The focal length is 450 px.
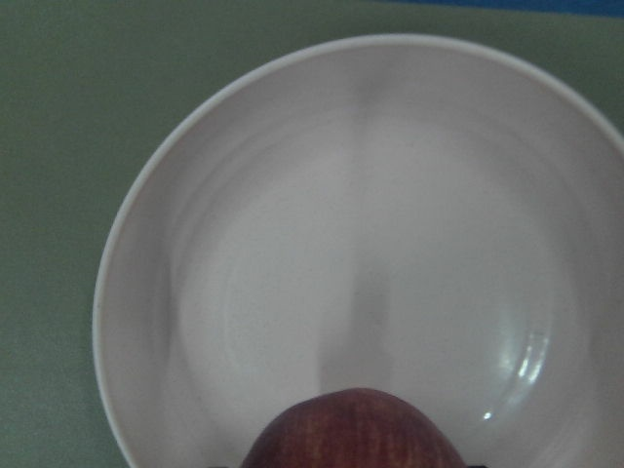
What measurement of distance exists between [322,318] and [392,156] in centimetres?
7.2

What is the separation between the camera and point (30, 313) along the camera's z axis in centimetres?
20.2

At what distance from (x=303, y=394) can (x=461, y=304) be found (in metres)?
0.08

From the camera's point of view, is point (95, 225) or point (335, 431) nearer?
point (335, 431)

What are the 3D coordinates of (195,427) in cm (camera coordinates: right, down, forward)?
(-5.0, 8.2, 19.3)

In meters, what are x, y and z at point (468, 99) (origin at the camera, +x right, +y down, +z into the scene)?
(0.059, -0.052, 0.172)

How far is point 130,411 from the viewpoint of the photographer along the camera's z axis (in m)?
0.18

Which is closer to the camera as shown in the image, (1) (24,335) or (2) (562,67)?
(2) (562,67)

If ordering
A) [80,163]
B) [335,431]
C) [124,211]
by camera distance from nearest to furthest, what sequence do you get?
[335,431]
[124,211]
[80,163]

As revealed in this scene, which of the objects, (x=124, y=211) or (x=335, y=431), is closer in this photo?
(x=335, y=431)

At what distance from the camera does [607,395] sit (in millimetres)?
178

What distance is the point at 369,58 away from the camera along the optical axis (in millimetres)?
167

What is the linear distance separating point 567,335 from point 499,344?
0.03 m

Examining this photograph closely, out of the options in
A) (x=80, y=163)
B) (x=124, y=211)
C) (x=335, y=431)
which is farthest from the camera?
(x=80, y=163)

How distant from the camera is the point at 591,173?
172 mm

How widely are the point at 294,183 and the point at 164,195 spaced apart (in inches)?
2.00

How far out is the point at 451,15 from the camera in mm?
175

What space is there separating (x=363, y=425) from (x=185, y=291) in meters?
0.09

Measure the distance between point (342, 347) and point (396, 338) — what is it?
0.89 inches

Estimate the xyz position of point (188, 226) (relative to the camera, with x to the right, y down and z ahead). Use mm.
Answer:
(-50, -4, 183)

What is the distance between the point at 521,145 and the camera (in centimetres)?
17.5

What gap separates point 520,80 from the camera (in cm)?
16.7

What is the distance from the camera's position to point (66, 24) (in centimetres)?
18.3
